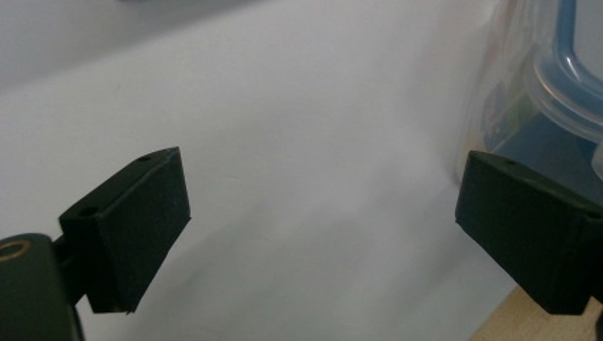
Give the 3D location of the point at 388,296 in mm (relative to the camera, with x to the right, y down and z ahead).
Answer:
(33, 47, 115)

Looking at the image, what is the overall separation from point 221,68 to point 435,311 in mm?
153

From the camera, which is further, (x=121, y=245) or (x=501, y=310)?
(x=501, y=310)

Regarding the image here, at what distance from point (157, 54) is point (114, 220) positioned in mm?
136

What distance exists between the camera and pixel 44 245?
0.061 meters

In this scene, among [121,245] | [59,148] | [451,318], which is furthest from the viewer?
[59,148]

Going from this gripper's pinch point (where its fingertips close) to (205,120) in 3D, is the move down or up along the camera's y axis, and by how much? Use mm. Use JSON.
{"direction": "up", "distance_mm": 27}

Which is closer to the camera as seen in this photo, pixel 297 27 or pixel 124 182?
pixel 124 182

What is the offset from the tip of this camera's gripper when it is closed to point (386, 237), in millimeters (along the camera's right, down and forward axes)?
(25, 26, 15)

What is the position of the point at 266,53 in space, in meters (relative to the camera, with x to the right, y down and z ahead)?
(-0.020, -0.068, 0.178)

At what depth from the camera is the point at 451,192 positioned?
140 millimetres

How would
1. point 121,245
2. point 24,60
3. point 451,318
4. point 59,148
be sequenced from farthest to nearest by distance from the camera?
point 24,60, point 59,148, point 451,318, point 121,245

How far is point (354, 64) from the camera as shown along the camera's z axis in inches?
7.03

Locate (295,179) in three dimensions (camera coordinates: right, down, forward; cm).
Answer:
(-0.3, 0.4, 13.7)

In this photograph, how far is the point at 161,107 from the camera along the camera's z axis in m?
0.153

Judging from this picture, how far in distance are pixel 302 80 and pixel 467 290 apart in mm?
126

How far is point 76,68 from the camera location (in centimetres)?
16.2

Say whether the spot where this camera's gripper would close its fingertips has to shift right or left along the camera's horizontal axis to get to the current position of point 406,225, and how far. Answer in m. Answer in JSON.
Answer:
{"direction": "right", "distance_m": 0.034}

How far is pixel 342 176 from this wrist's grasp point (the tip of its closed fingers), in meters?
0.030

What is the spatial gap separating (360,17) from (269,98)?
9.3cm

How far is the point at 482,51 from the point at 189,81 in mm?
178

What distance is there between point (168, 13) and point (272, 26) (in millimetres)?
65

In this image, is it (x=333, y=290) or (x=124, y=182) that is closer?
(x=124, y=182)

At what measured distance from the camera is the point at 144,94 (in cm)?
15.6

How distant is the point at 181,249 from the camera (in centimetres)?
11.9

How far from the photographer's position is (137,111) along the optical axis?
0.151 metres

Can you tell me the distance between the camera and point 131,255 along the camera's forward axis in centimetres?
7.1
